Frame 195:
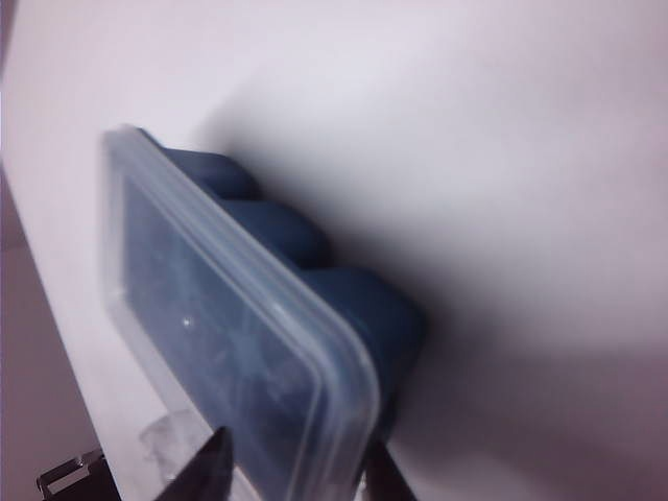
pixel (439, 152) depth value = 10 cm
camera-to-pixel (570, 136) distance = 8 cm
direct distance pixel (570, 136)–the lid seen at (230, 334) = 8 cm
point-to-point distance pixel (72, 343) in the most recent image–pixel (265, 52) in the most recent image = 43 cm
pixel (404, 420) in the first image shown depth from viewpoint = 13 cm
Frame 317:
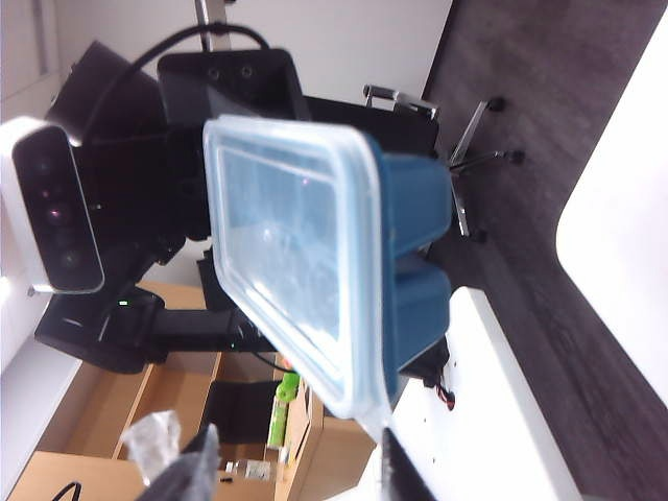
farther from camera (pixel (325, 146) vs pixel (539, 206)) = Pixel (539, 206)
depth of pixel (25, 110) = 269 cm
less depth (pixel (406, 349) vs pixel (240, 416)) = Pixel (406, 349)
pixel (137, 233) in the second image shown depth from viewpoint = 24 cm
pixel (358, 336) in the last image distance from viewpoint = 10 cm
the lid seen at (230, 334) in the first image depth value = 10 cm
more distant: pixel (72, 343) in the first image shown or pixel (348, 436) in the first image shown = Pixel (72, 343) in the first image shown
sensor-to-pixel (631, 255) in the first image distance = 7 cm
